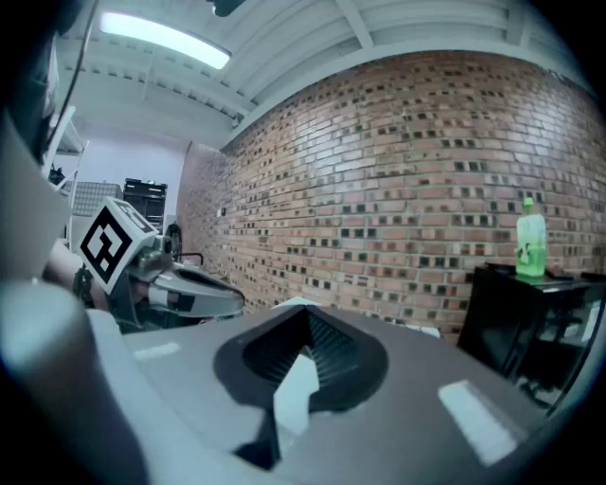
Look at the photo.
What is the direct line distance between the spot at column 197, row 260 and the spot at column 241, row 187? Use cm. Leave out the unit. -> 168.4
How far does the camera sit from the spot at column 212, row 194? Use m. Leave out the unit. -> 1.915
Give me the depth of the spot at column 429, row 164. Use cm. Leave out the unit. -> 47.3
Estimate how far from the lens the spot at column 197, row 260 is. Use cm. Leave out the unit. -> 211.2
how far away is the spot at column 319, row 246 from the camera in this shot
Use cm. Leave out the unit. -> 80.1
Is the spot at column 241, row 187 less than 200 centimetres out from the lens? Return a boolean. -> true
